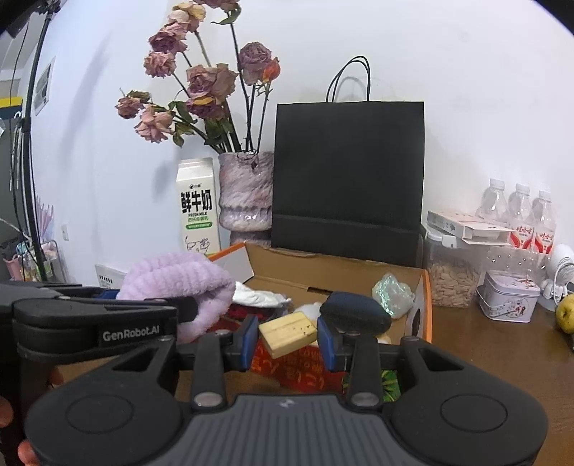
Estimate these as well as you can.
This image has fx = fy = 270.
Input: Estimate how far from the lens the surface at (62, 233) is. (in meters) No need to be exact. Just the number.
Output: 1.11
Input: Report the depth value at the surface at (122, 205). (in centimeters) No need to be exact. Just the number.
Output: 80
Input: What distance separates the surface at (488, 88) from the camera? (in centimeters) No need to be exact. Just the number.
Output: 32
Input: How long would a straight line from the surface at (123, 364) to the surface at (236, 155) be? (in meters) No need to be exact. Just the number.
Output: 0.43
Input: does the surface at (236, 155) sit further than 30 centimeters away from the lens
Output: yes
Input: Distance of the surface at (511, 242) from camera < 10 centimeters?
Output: no
